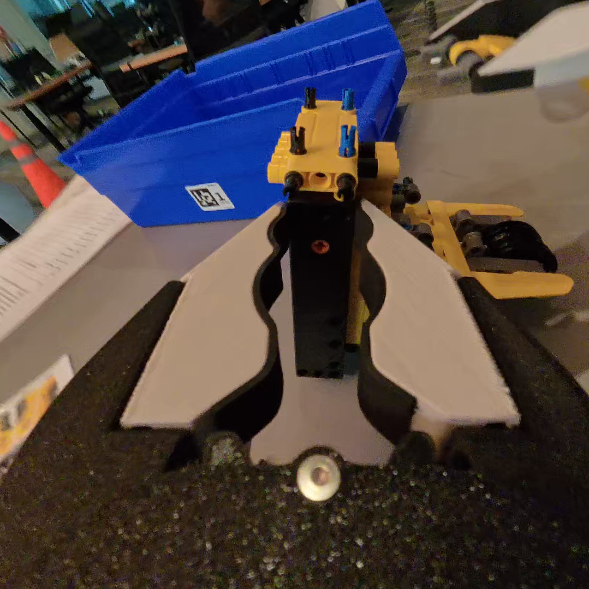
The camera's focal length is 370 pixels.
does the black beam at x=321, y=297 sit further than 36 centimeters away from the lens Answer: no
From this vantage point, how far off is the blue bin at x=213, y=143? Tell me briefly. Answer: 27.0 centimeters or so.
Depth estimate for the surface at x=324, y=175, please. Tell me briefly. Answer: Roughly 12.3 centimeters.
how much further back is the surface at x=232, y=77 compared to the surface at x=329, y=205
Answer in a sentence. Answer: The surface at x=232, y=77 sits 31.1 centimeters further back.
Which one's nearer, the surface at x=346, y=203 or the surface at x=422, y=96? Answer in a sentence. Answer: The surface at x=346, y=203 is the nearer one.
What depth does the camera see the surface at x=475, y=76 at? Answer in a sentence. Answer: It's about 9.5 centimeters away.
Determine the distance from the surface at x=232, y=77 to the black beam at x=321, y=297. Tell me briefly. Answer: Just about 40.2 centimeters.
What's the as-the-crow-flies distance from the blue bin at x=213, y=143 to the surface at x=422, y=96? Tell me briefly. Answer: Approximately 202.0 centimeters.
